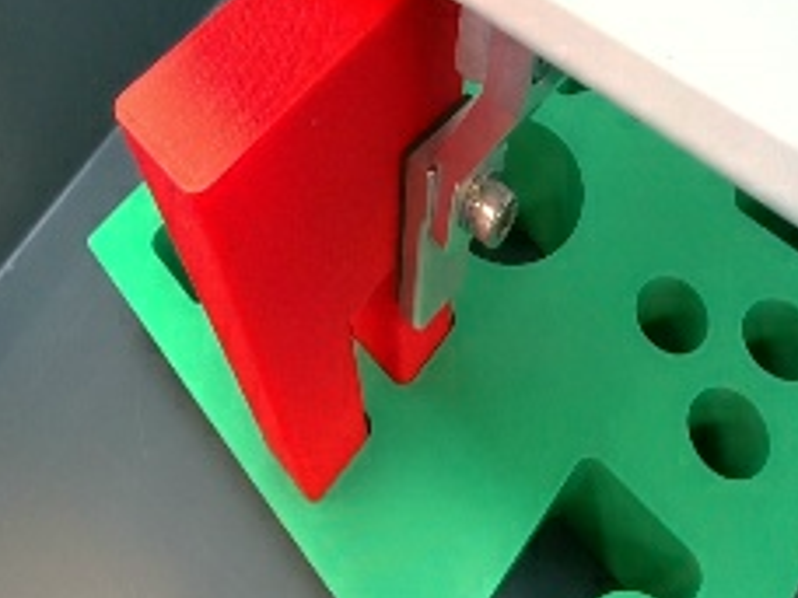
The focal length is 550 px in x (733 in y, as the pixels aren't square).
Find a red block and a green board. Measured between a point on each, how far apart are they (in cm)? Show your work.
Red block: at (274, 145), depth ~ 8.9 cm
Green board: at (645, 389), depth ~ 16.5 cm
Difference in the image plane ~ 10.6 cm
Depth difference = 16.5 - 8.9 = 7.6 cm
Total distance = sqrt(difference in the image plane**2 + depth difference**2) = sqrt(10.6**2 + 7.6**2) = 13.0 cm
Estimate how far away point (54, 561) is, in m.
0.215
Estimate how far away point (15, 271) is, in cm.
26.9
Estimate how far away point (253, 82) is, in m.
0.091
